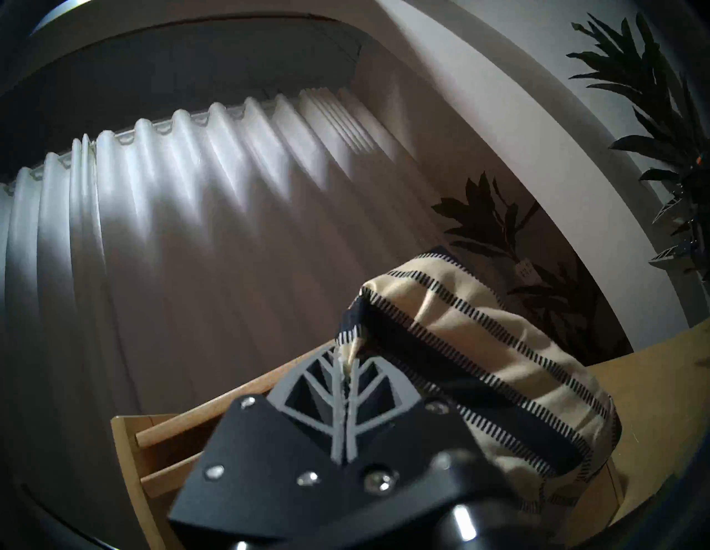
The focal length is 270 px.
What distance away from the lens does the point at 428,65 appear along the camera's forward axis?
93.5 cm

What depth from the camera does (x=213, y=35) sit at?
231.3 cm

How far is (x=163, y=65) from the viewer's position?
2.053 meters

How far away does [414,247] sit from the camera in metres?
1.451

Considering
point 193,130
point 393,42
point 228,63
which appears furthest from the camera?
point 228,63

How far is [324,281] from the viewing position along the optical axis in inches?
49.07

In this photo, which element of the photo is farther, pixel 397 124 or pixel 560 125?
pixel 397 124

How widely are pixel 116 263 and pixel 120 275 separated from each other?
6.8 cm

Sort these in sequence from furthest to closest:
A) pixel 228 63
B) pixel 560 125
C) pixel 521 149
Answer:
1. pixel 228 63
2. pixel 521 149
3. pixel 560 125

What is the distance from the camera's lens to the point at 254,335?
3.495ft

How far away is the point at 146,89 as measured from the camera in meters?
1.918

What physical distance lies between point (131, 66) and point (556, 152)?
11.109 feet

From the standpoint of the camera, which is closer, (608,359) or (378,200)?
(608,359)

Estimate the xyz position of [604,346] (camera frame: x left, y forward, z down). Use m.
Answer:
(-1.185, 1.058, 0.342)

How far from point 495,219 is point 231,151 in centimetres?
148.3

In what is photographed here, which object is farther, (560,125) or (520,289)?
(520,289)

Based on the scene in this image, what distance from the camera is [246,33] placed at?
8.168ft

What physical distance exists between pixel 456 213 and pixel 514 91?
2.136 feet

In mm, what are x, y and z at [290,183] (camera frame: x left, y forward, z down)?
(341, 1502, -513)

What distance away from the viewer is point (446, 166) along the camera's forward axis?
1.744 meters

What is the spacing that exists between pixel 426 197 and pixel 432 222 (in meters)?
0.219

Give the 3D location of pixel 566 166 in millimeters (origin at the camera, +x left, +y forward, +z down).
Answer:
(-635, 698, -317)

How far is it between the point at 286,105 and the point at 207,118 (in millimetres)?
546
